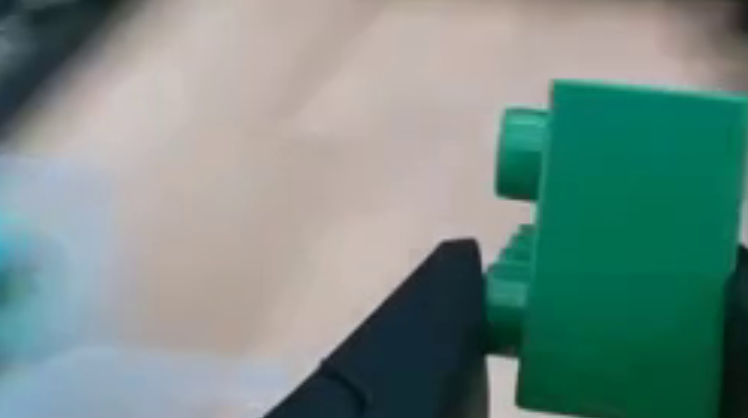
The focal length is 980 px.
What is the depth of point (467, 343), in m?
0.081
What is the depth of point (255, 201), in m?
0.409
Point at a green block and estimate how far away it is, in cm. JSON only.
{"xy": [625, 165], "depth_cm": 9.2}
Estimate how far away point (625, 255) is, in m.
0.091
